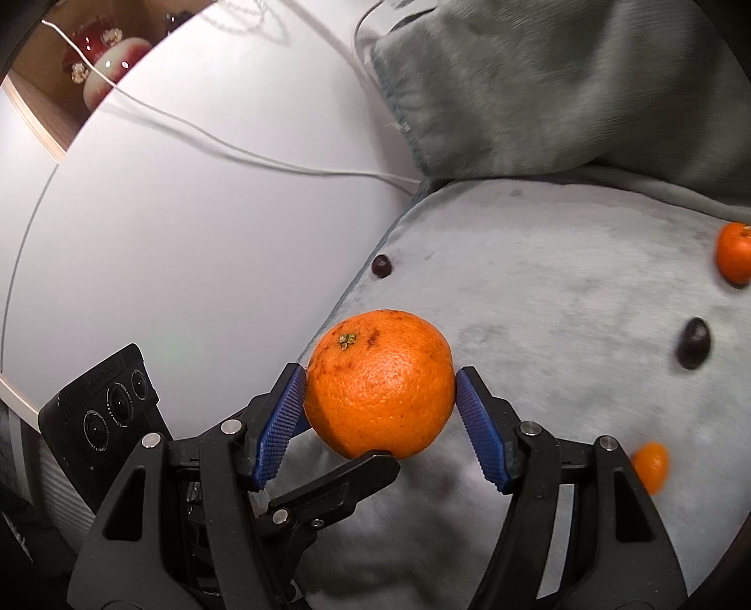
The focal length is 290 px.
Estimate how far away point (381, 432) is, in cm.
9.9
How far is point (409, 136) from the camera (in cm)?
27.5
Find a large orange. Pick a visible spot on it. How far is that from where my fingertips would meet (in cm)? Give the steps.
Where the fingertips would meet: at (379, 375), depth ≈ 12.9 cm
Large orange: at (381, 377), depth ≈ 10.3 cm
Forward = object depth − fingertip depth = 10.3 − 12.9 = -2.6 cm
Right of the fingertips ≈ 0.0 cm
Down from the fingertips ≈ -0.7 cm
Straight-line distance = √(forward² + right² + down²) = √((-2.6)² + 0.0² + (-0.7)²) = 2.7 cm
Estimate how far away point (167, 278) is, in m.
0.240
